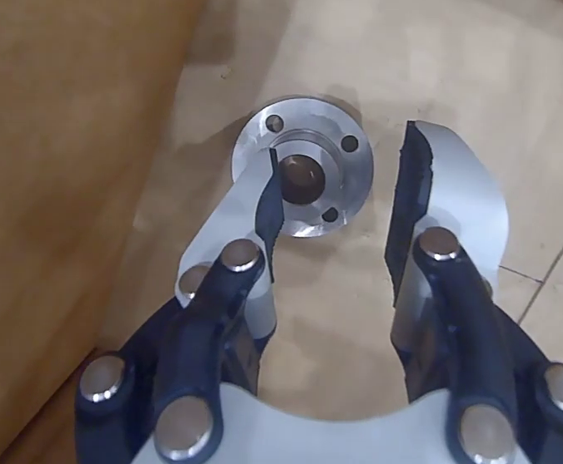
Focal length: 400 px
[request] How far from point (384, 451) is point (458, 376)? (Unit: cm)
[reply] 1.7
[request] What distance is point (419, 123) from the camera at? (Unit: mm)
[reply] 114
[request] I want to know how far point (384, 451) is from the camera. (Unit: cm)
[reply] 6.0
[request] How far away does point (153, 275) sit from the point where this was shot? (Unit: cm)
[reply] 19.3
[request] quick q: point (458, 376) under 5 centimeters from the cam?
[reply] No
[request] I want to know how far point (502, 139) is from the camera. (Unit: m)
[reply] 0.147
